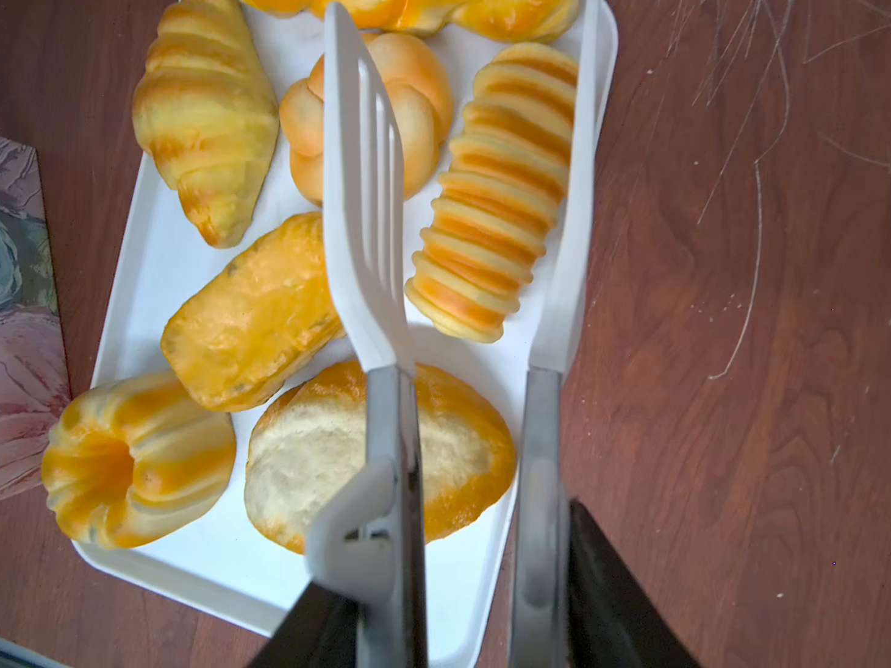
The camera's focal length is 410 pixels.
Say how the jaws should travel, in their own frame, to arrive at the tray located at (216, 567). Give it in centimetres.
Left: 16.1 cm, down: 16.6 cm and forward: 9.3 cm
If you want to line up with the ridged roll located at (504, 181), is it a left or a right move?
Right
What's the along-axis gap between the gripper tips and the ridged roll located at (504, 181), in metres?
About 0.139 m
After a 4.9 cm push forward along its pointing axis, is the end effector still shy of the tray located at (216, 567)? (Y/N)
Y
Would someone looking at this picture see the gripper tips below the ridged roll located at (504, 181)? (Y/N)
Y
